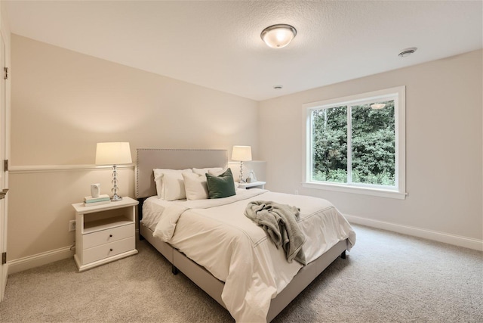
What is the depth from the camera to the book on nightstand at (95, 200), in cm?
244.5
